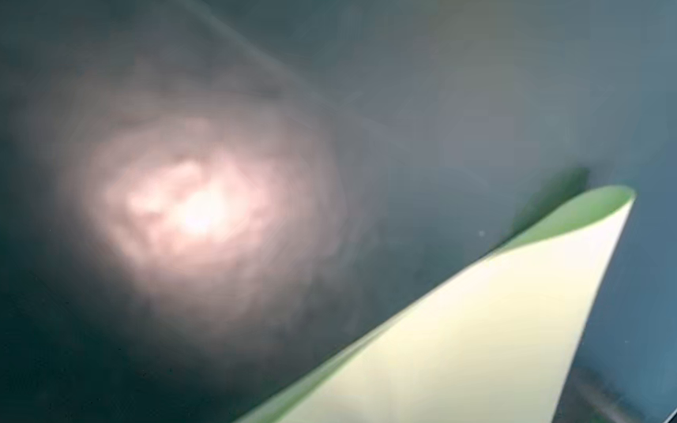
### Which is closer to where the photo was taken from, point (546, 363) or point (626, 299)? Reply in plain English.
The nearer one is point (546, 363).

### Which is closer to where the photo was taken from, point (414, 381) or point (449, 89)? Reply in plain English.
The nearer one is point (449, 89).

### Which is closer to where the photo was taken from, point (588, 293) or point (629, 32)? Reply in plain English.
The nearer one is point (629, 32).

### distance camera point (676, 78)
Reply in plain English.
Somewhere near 9.0 centimetres.

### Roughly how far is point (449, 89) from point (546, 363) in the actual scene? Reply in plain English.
I get 9.2 centimetres.

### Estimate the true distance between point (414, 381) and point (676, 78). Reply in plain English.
approx 6.9 centimetres

